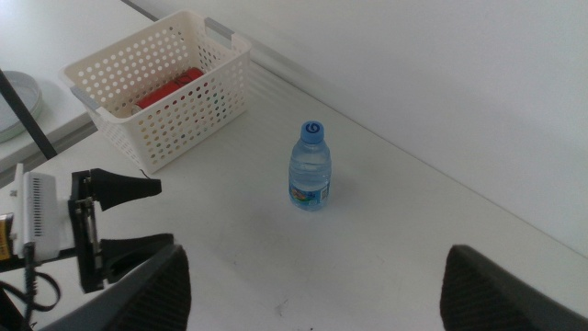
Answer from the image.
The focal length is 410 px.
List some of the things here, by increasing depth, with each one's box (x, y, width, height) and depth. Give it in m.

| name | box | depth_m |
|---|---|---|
| clear plastic water bottle | [288, 121, 44, 90] | 0.579 |
| white plastic basket | [60, 10, 191, 163] | 0.727 |
| red object | [136, 68, 68, 41] | 0.843 |

